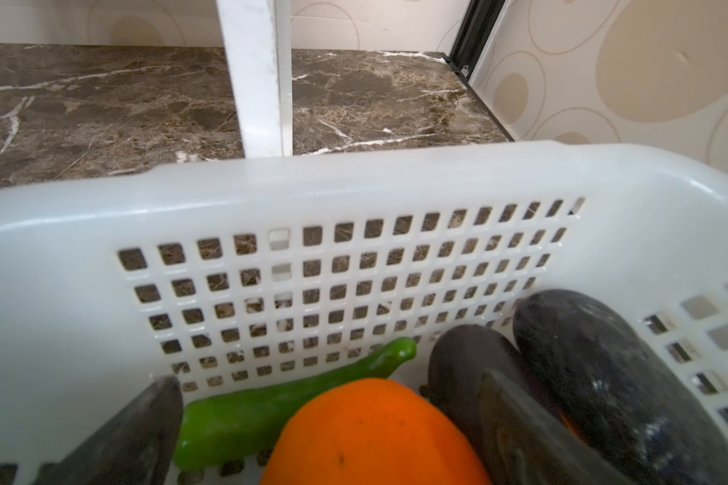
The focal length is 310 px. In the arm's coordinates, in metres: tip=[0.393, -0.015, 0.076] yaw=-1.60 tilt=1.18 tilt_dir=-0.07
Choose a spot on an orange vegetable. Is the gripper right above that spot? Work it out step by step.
Orange vegetable: pixel (377, 442)
Where the gripper would land: (325, 393)
Gap right in the image ≈ 0.012 m
Gap up in the image ≈ -0.013 m
Image right, in the arm's axes = (cos(yaw), sin(yaw)) = (cos(-1.60), sin(-1.60)) = (-0.029, -1.000)
Image up, in the arm's axes = (-sin(yaw), cos(yaw)) = (1.000, -0.029)
Move = gap right · image right + gap up · image up = 0.012 · (-0.029, -1.000) + (-0.013) · (1.000, -0.029) = (-0.013, -0.012) m
Goal = tip + move = (0.393, -0.015) + (-0.013, -0.012) = (0.380, -0.027) m
Distance to move = √((-0.013)² + (-0.012)²) = 0.018 m
Lined up (within 0.02 m)? 0.018 < 0.02, so yes
